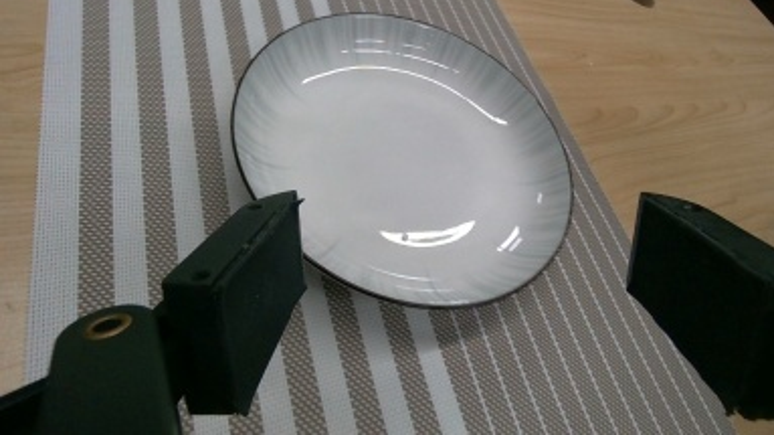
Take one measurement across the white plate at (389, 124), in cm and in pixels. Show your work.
Physical size ≈ 17.3 cm
Edge pixels: (281, 37), (525, 282)
Size in pixels = √((525 − 281)² + (282 − 37)²) = 346 px
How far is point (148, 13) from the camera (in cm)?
24.0
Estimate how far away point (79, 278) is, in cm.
16.7
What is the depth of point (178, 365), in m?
0.07
